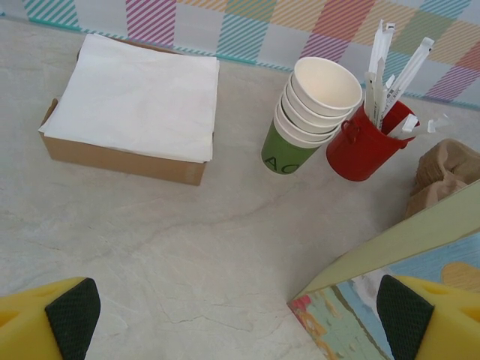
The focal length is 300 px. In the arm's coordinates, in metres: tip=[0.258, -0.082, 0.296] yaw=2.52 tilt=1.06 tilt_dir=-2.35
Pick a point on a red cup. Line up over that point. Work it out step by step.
Red cup: pixel (361, 148)
Going straight down, the gripper lands at: (169, 350)
Gap right in the picture ≈ 0.251 m
Gap up in the picture ≈ 0.267 m
Picture right, in the arm's axes = (cos(yaw), sin(yaw)) = (cos(2.52), sin(2.52)) = (-0.813, 0.582)
Picture up, in the arm's axes = (-sin(yaw), cos(yaw)) = (-0.582, -0.813)
Move = gap right × picture right + gap up × picture up = 0.251 × (-0.813, 0.582) + 0.267 × (-0.582, -0.813) = (-0.359, -0.071) m
Target = tip + move = (0.258, -0.082) + (-0.359, -0.071) = (-0.101, -0.153) m
Distance to move = √((-0.359)² + (-0.071)²) = 0.366 m
Lined up to begin with (within 0.02 m)? 0.366 ≥ 0.02, so no
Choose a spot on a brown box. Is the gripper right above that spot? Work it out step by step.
Brown box: pixel (62, 150)
Going straight down, the gripper lands at: (169, 350)
Gap right in the picture ≈ -0.163 m
Gap up in the picture ≈ 0.219 m
Picture right, in the arm's axes = (cos(yaw), sin(yaw)) = (cos(2.52), sin(2.52)) = (-0.813, 0.582)
Picture up, in the arm's axes = (-sin(yaw), cos(yaw)) = (-0.582, -0.813)
Move = gap right × picture right + gap up × picture up = -0.163 × (-0.813, 0.582) + 0.219 × (-0.582, -0.813) = (0.005, -0.273) m
Target = tip + move = (0.258, -0.082) + (0.005, -0.273) = (0.263, -0.355) m
Distance to move = √(0.005² + (-0.273)²) = 0.273 m
Lined up (within 0.02 m)? 0.273 ≥ 0.02, so no
